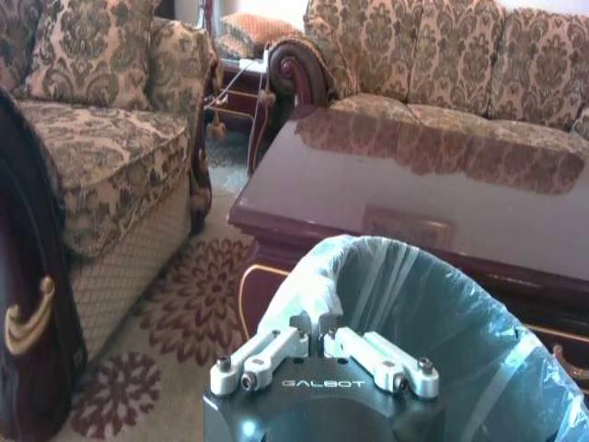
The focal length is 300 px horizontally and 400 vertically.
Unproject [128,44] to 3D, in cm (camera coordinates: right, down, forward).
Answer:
(-61.2, -48.0, 107.8)

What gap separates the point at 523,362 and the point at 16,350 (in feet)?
2.73

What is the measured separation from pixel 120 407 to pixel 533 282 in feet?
3.21

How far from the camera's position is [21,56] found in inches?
42.05

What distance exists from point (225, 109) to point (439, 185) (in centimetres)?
146.4

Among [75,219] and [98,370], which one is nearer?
[75,219]

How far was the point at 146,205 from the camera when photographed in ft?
2.99

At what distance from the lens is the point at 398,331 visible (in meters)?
0.29

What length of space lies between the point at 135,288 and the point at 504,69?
2.36 metres

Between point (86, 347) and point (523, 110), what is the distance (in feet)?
8.30

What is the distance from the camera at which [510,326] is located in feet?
0.83

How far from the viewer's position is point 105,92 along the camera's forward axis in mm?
1058

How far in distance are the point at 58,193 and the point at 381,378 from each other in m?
0.80

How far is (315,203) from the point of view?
608 millimetres

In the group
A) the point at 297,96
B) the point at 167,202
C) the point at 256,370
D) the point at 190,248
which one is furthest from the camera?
the point at 297,96

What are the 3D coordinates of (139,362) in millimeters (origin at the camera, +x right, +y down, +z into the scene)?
(-484, 322, 910)

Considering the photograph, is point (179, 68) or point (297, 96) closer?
point (179, 68)

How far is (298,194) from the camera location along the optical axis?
2.058ft

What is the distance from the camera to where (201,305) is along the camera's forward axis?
1.12m

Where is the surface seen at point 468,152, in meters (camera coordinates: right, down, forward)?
(0.600, -0.183, 1.044)

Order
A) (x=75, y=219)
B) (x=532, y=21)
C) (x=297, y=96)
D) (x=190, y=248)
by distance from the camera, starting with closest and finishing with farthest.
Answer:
1. (x=75, y=219)
2. (x=190, y=248)
3. (x=297, y=96)
4. (x=532, y=21)

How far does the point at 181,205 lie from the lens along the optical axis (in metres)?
1.22

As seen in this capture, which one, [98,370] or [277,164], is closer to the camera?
[277,164]
